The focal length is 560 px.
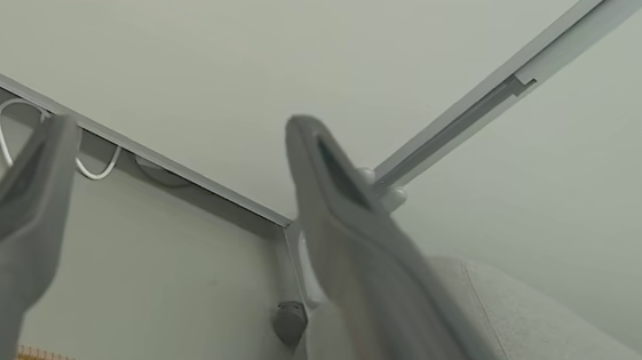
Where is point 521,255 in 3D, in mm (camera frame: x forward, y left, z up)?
(1169, -365, -134)

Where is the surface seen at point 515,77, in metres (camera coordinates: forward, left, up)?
(0.871, -0.279, 0.153)

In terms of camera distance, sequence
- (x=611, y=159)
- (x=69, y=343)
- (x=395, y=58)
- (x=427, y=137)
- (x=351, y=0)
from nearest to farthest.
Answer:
(x=69, y=343), (x=351, y=0), (x=395, y=58), (x=427, y=137), (x=611, y=159)

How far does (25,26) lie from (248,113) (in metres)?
0.337

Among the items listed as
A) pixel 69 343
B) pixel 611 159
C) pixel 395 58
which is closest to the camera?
pixel 69 343

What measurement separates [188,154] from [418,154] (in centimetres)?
36.7

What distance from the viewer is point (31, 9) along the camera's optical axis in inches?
24.91

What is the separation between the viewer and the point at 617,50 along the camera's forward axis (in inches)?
33.87

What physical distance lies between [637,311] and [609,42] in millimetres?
718

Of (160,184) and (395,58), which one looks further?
(160,184)

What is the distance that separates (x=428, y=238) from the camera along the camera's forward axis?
110.4 centimetres

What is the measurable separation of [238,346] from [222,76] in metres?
0.392

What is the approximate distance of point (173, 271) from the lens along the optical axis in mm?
830

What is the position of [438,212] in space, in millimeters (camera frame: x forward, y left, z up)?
(1057, -200, -51)

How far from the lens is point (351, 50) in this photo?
2.552 ft

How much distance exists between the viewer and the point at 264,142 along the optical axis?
86.8 cm

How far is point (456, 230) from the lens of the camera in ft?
3.600

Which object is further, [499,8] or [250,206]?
[250,206]

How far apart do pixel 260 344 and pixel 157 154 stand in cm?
32.3

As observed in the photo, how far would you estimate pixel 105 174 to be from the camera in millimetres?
836

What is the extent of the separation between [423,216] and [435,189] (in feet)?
0.226

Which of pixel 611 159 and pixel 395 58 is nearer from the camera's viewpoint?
pixel 395 58

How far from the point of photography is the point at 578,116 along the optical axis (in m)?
0.938
